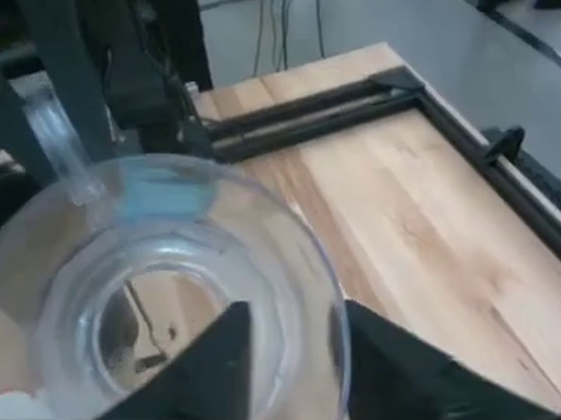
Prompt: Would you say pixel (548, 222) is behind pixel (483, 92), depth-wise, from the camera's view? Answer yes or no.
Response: No

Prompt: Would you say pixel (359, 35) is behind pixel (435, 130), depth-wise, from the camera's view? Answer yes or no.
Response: Yes

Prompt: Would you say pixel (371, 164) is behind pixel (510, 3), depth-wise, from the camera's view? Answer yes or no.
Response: No

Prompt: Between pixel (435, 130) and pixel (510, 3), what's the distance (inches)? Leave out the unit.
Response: 95.9

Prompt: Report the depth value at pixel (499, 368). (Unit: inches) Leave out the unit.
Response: 18.2

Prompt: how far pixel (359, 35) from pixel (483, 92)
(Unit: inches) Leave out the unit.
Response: 29.0

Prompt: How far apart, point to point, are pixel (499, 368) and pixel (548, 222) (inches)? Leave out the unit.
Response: 7.6

